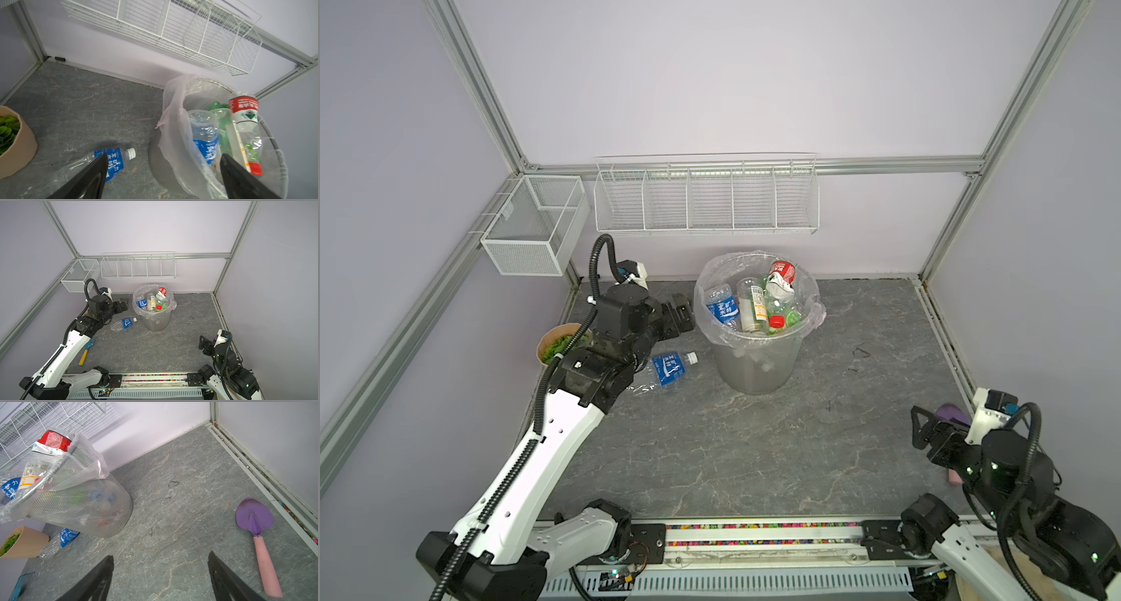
**Question:** Which way is the purple trowel located at column 253, row 515 from the gripper, left or right?
**Answer:** Right.

**Question:** how far do I still have to push forward to be even with the purple trowel located at column 253, row 515
Measure in mm.
**Answer:** Around 162 millimetres.

